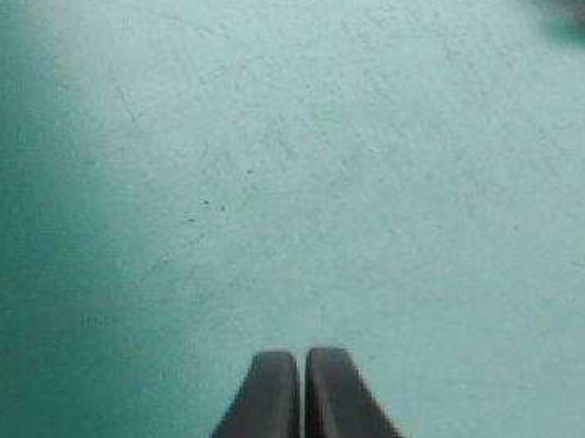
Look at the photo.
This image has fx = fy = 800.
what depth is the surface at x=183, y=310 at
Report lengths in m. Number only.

0.37

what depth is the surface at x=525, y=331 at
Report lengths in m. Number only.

0.34

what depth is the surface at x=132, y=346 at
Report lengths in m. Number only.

0.36

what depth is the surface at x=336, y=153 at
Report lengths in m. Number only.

0.42

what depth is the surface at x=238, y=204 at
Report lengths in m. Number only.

0.41

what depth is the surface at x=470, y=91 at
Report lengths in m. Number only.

0.44

